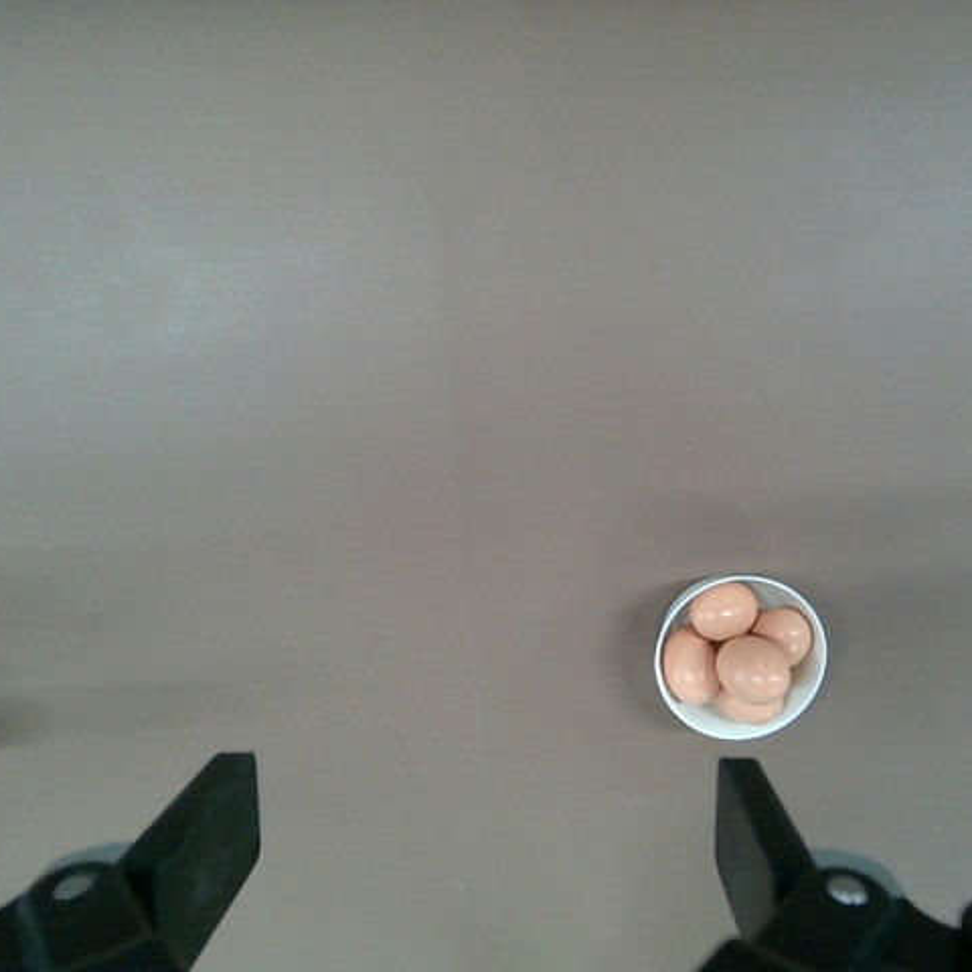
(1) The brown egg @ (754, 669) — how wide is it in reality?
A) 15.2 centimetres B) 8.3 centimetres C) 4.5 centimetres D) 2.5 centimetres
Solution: C
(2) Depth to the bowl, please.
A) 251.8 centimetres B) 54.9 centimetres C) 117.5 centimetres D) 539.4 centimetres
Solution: B
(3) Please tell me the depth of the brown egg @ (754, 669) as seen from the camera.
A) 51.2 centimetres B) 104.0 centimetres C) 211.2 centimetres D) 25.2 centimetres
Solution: A
